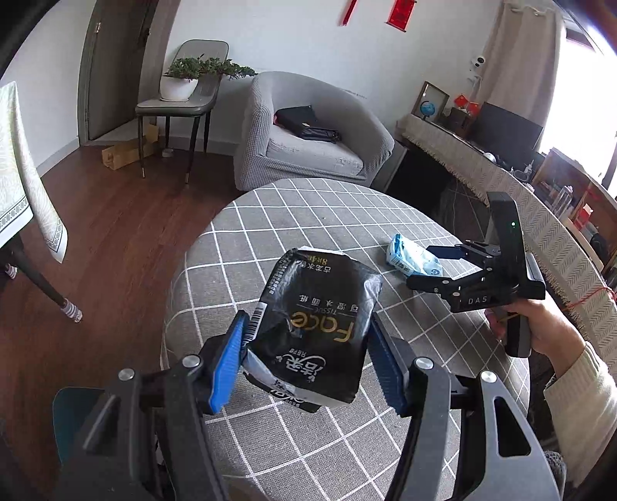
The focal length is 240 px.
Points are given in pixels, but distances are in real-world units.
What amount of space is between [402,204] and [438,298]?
0.229 metres

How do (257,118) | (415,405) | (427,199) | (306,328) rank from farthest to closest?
(427,199)
(257,118)
(306,328)
(415,405)

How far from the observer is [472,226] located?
1270 millimetres

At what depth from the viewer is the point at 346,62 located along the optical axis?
1.123 meters

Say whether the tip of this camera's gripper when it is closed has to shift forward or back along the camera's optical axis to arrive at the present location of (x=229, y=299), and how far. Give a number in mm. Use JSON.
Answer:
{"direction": "forward", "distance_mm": 43}

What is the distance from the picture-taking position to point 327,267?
0.390 ft

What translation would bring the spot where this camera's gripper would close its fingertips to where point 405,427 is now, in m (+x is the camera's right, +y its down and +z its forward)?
(0.075, 0.096, 0.002)

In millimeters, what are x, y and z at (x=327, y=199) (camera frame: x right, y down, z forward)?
(31, -81, 336)

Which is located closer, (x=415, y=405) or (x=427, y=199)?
(x=415, y=405)

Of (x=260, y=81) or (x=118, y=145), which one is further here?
(x=118, y=145)

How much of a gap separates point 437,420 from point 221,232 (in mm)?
224

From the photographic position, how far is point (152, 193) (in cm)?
101.1

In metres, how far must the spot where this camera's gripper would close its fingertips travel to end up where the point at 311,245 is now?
0.128

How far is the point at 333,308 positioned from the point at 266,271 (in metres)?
0.113

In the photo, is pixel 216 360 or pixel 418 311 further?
pixel 418 311

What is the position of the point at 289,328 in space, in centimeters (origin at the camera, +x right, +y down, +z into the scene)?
(-0.7, 3.2, 10.1)

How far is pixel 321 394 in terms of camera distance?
0.084m

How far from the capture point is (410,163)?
4.571 feet

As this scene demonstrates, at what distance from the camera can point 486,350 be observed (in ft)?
0.697

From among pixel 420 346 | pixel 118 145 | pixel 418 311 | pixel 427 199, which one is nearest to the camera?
pixel 420 346

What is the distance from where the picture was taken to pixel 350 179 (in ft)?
3.645

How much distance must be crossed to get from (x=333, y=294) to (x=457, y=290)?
0.160 meters

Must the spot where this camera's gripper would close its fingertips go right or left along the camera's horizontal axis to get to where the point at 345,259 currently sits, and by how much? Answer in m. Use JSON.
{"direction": "right", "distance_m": 0.020}

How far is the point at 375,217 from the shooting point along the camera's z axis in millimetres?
343

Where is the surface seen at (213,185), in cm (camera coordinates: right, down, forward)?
(-51.4, -38.7, 119.9)

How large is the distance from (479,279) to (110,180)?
5.257 ft

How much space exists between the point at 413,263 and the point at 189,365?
10.05 inches
